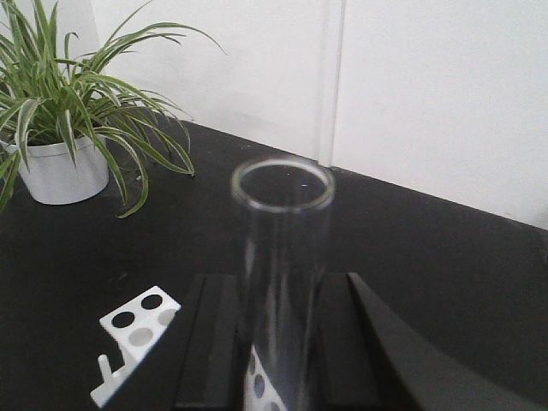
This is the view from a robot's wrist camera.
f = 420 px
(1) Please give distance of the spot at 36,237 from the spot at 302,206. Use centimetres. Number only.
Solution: 73.4
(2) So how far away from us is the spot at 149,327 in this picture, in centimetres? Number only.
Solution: 43.0
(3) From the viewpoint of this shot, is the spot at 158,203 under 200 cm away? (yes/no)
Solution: yes
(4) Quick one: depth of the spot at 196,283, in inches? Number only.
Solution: 4.4
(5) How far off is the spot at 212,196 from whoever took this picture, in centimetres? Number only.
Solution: 81.6
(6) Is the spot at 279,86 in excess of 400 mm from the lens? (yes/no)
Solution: yes
